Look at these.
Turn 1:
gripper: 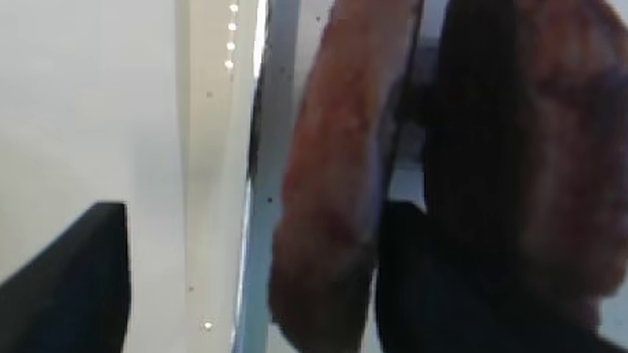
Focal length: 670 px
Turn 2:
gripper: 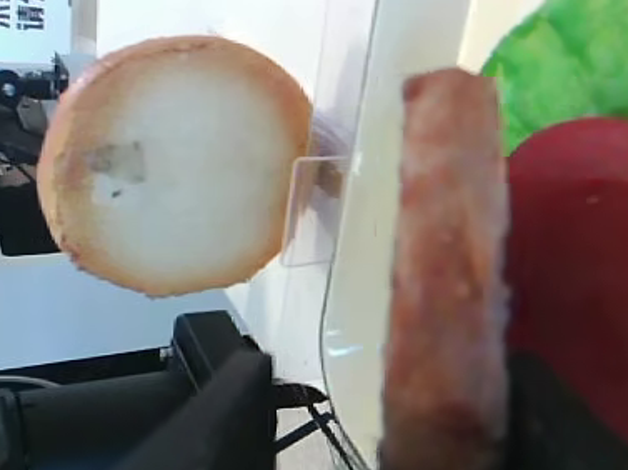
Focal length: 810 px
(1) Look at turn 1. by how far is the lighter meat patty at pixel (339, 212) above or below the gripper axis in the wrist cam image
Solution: Up 1.6 centimetres.
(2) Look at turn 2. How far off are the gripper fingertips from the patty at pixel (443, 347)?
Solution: 2.3 centimetres.
